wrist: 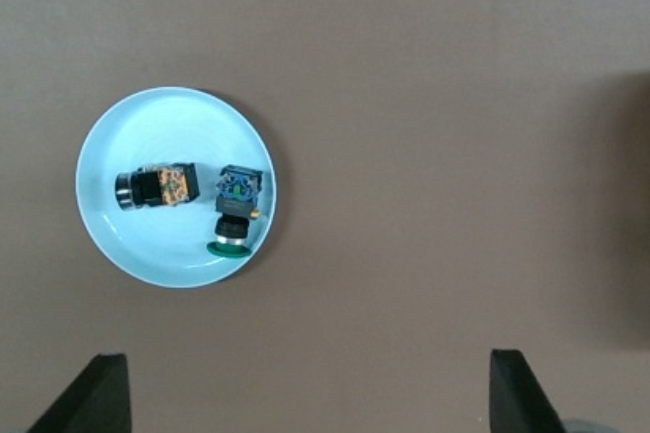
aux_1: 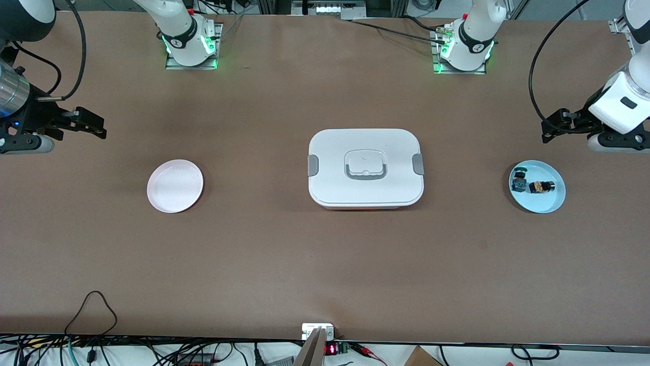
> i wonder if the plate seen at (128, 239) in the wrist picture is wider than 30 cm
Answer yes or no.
no
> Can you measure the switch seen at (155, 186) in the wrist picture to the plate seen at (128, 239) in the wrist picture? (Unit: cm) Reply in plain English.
Approximately 7.5 cm.
